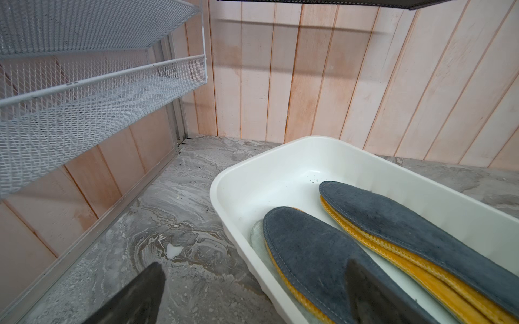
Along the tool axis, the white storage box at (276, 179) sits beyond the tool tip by 18 centimetres.
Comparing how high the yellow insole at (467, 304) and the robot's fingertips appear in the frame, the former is lower.
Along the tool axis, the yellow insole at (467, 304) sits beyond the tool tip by 3 centimetres.
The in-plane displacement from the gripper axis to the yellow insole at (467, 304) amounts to 19 centimetres right and 9 centimetres down.
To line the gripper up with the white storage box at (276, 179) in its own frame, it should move 3 centimetres right and 6 centimetres down.
